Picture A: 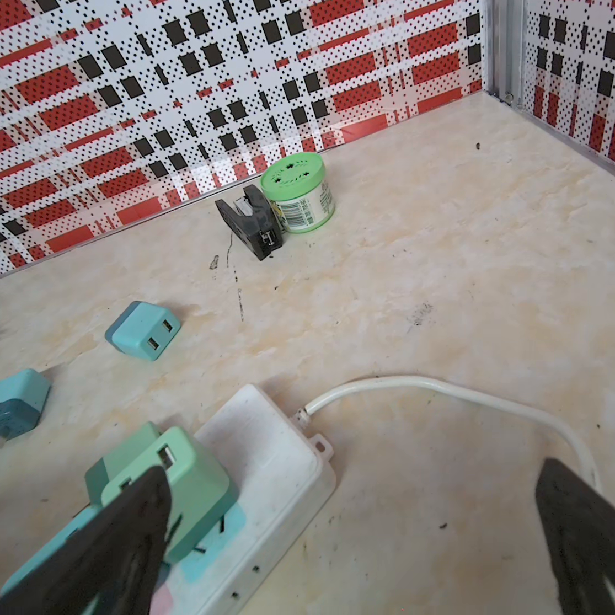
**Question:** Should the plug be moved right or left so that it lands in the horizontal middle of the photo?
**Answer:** right

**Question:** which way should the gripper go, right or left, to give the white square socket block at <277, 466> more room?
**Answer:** right

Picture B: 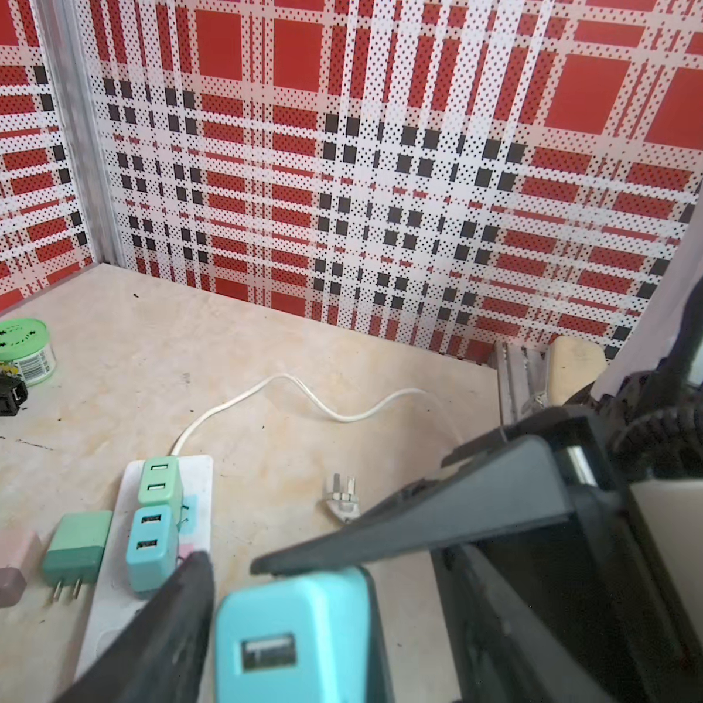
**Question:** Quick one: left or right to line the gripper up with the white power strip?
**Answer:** left

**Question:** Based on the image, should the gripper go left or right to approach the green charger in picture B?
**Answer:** left

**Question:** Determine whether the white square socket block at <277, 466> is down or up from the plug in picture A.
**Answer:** down

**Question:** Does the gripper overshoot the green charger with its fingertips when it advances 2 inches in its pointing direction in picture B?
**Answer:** no

